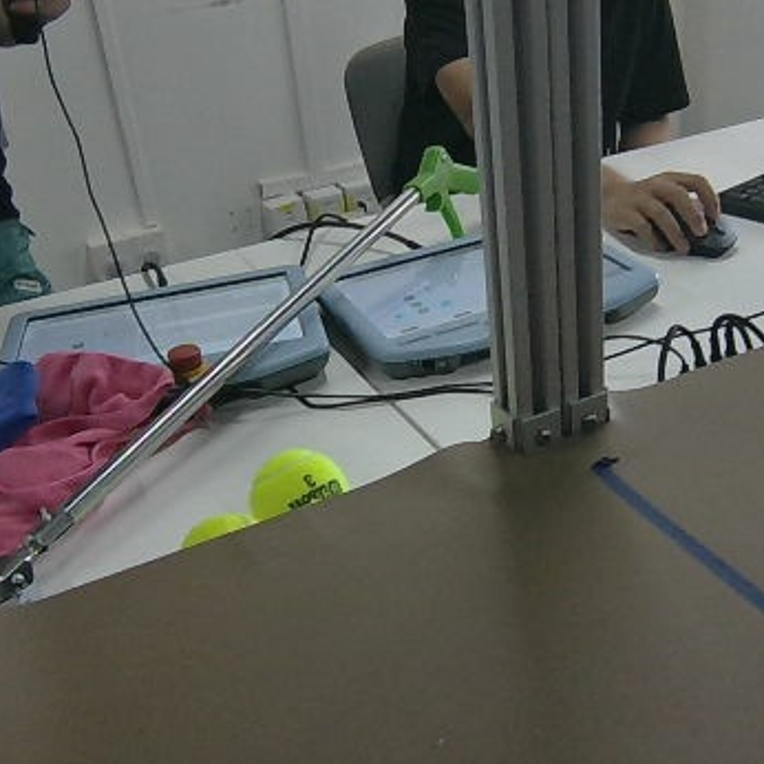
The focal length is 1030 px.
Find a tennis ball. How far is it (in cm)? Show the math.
Position in the image: (294, 480)
Edges: (251, 493), (337, 464)
Span in pixels = √((337 − 251)² + (493 − 464)²) = 91 px
True span ≈ 6.1 cm
Distance from the camera = focal length × true span / span in pixels = 1030 × 6.1 / 91 = 69.0 cm
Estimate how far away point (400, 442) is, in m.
0.829
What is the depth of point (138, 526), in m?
0.752
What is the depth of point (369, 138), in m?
1.694
